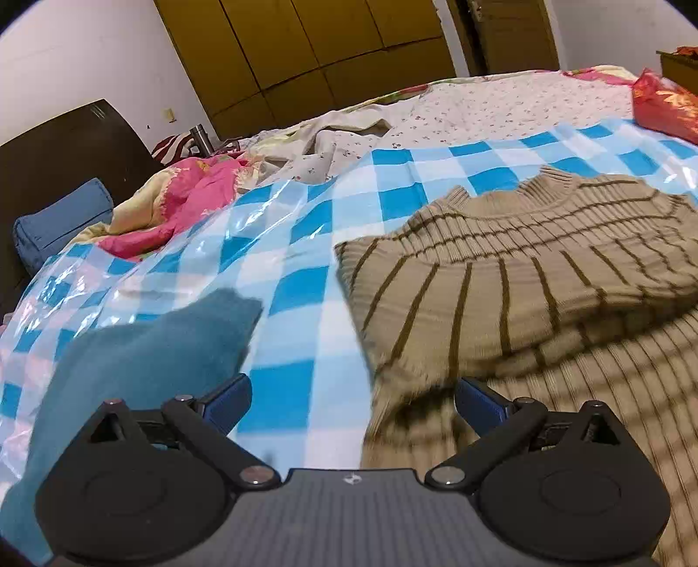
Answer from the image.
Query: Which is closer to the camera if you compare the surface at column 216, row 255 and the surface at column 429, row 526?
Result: the surface at column 429, row 526
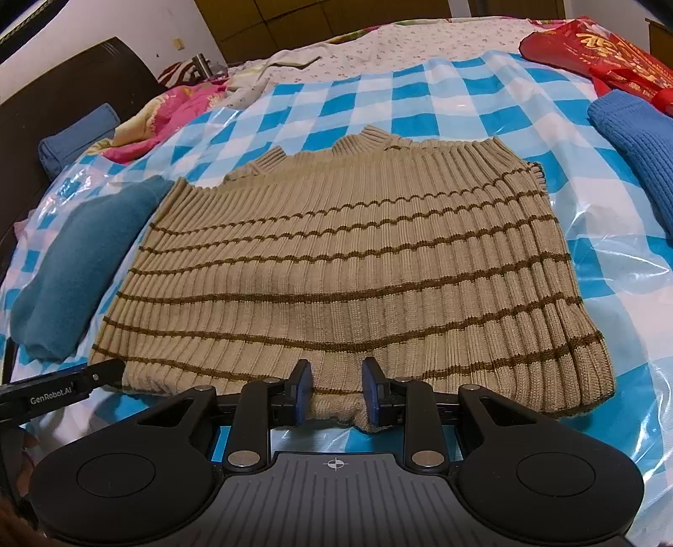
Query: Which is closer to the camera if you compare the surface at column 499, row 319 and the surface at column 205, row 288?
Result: the surface at column 499, row 319
